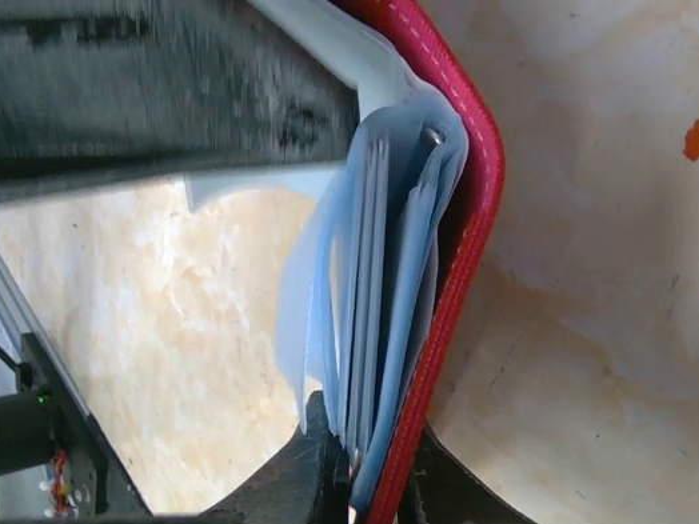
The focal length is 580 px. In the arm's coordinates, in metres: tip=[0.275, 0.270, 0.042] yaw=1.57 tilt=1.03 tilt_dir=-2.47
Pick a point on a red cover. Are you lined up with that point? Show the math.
Red cover: pixel (480, 179)
Spot straight below the gripper: (446, 385)
Error right in the image ≈ 0.045 m
Error up in the image ≈ 0.051 m
Image right, in the arm's axes = (cos(yaw), sin(yaw)) = (cos(1.57), sin(1.57)) = (0.001, 1.000)
Image up, in the arm's axes = (-sin(yaw), cos(yaw)) = (-1.000, 0.001)
Move = error right · image right + error up · image up = 0.045 · (0.001, 1.000) + 0.051 · (-1.000, 0.001) = (-0.051, 0.045) m
Target = tip + move = (0.275, 0.270) + (-0.051, 0.045) = (0.224, 0.315) m
Length of the move = √((-0.051)² + 0.045²) = 0.068 m
Lined up (within 0.02 m)? 0.068 ≥ 0.02, so no
